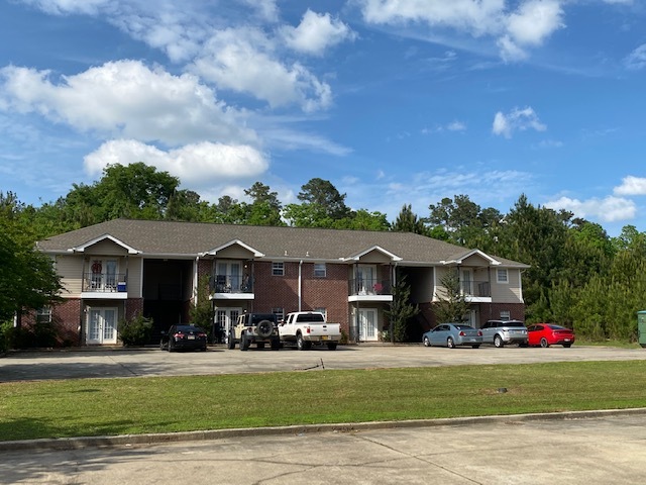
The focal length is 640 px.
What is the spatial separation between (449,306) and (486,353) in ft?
41.5

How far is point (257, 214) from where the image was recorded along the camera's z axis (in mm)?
75375

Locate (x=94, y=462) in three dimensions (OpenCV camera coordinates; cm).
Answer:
(-307, 295, 853)

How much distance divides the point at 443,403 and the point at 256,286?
1100 inches

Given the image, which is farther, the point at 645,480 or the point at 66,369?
the point at 66,369

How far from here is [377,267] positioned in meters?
43.6

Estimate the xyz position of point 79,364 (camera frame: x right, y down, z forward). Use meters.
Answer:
(-8.77, 4.38, 22.88)

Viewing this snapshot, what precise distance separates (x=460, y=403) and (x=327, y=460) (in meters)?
6.00

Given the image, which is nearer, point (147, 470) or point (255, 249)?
point (147, 470)

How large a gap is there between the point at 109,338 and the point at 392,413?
95.5 feet

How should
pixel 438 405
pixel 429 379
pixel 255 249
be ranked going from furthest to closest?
1. pixel 255 249
2. pixel 429 379
3. pixel 438 405

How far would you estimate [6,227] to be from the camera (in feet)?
93.4

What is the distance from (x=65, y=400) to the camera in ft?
44.7

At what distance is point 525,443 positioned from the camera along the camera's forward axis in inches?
379

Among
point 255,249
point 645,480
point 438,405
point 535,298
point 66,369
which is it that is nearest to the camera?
point 645,480

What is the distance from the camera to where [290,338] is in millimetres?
32156

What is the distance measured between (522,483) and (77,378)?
1481 cm

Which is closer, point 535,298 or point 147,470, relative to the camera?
point 147,470

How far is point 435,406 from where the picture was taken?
13.1 meters

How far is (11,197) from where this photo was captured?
222 ft

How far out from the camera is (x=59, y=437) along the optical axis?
32.2ft

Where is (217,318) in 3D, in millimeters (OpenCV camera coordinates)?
(-6618, 4781, 39875)

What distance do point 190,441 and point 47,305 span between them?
91.3 feet
